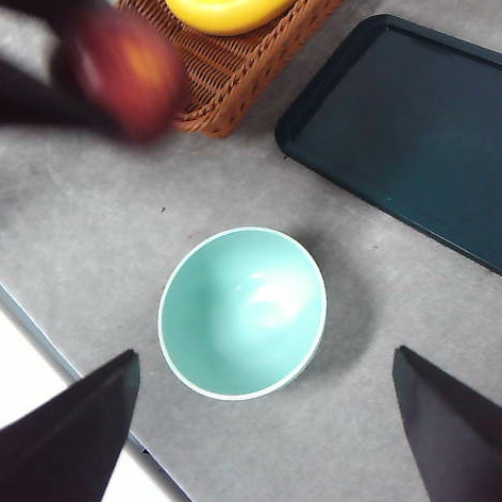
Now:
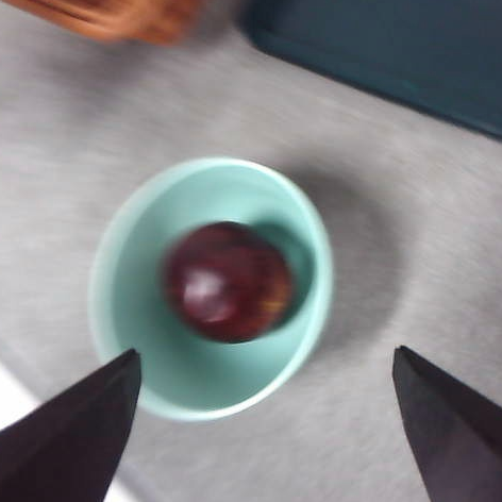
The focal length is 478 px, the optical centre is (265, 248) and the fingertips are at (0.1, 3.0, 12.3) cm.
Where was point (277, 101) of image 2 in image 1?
[293, 191]
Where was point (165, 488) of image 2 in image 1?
[178, 464]
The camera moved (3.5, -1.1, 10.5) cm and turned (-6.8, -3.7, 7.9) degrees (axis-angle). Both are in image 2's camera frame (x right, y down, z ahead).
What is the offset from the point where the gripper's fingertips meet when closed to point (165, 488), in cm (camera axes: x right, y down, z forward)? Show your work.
In image 1: (178, 464)
Lens distortion: small
With the camera's turn undone = (178, 464) rotated by (6.8, 3.7, -7.9) degrees = (238, 405)
Shift in y = 405 - 488 = -83 px
Pixels from centre = 405 - 248 = 157 px
Depth = (focal length * move down - pixels from centre * move ahead) / shift = (478 * (-1.1) - 157 * 10.5) / (-83) = (-525.8 - 1648.5) / (-83) = -2174.3 / (-83) = 26.2 cm
Right of the camera = (x - centre x) * depth / focal length = (165 - 265) * 26.2 / 478 = -5.5 cm
Down from the camera = (y - centre y) * depth / focal length = (488 - 248) * 26.2 / 478 = 13.2 cm
From the fingertips = (right, down, depth) - fingertips = (-5.5, 13.2, 26.2) - (0.1, 3.0, 12.3) = (-5.6, 10.2, 13.9) cm
Would closing now pinch that exact spot? no
